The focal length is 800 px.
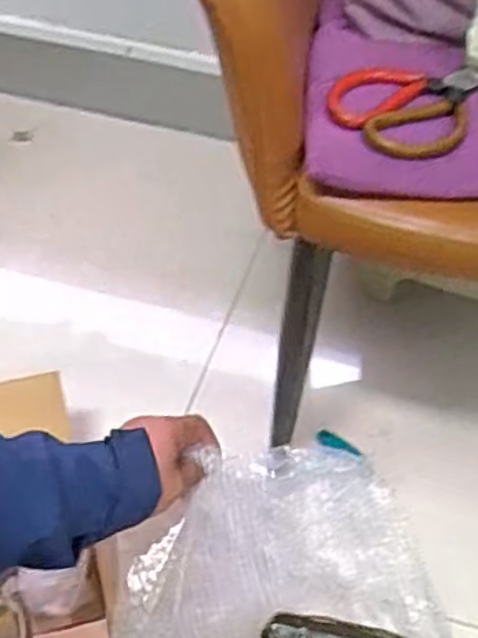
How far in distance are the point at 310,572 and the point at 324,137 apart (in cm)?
44.5

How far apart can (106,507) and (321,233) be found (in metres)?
0.274

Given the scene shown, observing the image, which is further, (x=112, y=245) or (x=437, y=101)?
(x=112, y=245)

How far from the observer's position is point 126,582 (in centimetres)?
68.4

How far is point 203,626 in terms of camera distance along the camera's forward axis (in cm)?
73.5

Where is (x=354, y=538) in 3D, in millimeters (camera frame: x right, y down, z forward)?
(127, 240, 857)

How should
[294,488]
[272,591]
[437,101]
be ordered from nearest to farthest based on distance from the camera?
[437,101]
[272,591]
[294,488]

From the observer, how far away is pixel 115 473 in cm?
60.3

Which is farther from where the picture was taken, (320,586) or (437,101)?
(320,586)

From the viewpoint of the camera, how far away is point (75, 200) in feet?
4.428

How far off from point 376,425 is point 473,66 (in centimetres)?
47.5

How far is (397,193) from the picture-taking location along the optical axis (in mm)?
612

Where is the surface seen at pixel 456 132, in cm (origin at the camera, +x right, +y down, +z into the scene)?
(17.1, -14.5, 63.2)

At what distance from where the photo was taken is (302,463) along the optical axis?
87.6 cm

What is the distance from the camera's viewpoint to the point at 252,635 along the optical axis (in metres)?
0.772

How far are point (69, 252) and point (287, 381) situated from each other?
2.006ft

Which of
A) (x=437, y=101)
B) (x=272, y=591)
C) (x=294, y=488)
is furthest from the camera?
(x=294, y=488)

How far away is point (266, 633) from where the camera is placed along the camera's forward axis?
30.92 inches

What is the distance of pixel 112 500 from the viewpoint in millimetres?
588

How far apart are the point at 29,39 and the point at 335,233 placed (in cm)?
91.5

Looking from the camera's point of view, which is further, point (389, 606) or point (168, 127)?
point (168, 127)

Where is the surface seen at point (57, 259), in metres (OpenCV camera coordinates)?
(-0.292, -0.093, 1.334)

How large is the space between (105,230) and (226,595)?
734 millimetres
